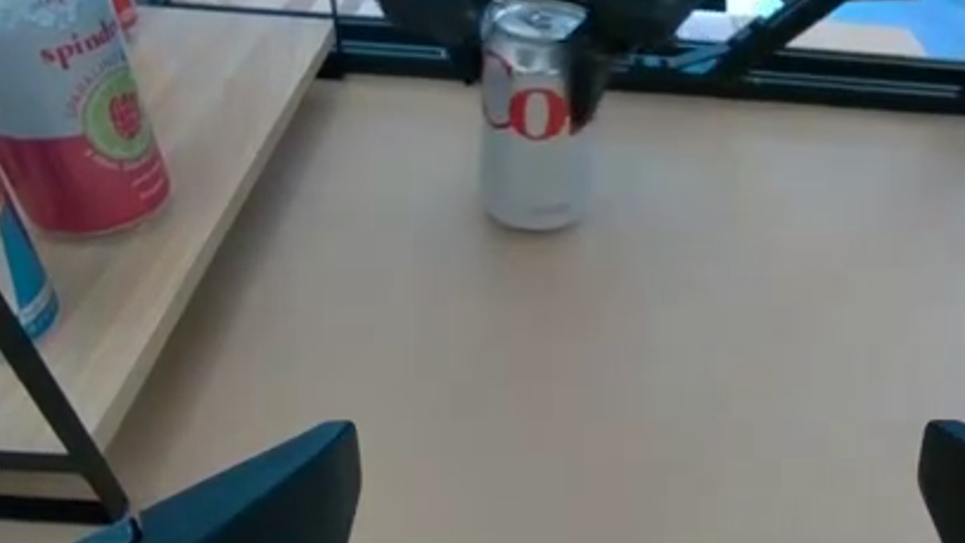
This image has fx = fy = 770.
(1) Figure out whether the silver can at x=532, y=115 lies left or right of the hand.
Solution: Left.
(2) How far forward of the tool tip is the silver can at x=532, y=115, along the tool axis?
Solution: 33.2 cm.
